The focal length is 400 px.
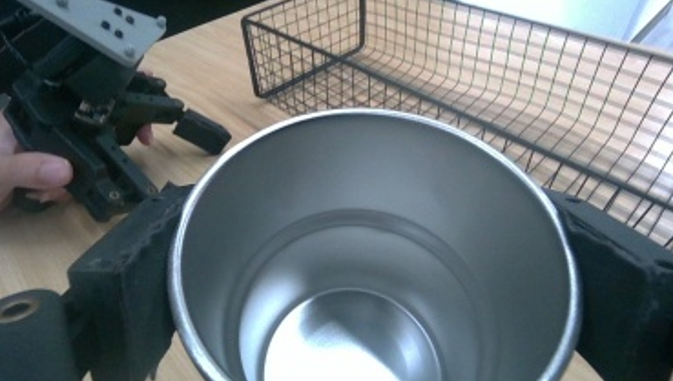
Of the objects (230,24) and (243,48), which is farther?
(230,24)

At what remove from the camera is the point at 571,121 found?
336 mm

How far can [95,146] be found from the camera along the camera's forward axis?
0.744ft

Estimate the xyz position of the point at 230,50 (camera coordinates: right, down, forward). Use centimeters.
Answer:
(-12.8, -17.0, 47.1)

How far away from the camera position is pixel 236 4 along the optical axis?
131.3cm

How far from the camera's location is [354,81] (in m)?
0.397

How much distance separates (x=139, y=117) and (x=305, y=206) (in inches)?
8.82

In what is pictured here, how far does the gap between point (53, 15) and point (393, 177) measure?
0.185 meters

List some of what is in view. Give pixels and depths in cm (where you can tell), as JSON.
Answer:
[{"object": "shiny steel cup", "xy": [367, 267], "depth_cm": 12.3}, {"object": "black wire basket", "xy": [522, 84]}]

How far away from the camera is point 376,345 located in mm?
116

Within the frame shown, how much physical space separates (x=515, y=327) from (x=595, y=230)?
0.025m

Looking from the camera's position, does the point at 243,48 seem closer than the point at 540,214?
No

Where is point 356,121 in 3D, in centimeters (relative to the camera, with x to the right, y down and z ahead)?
(0.5, -1.6, 9.1)

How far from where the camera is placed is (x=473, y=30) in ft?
1.572

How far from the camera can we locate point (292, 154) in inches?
3.64

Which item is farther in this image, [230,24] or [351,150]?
[230,24]

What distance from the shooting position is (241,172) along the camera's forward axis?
86mm

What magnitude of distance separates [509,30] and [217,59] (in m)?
0.350
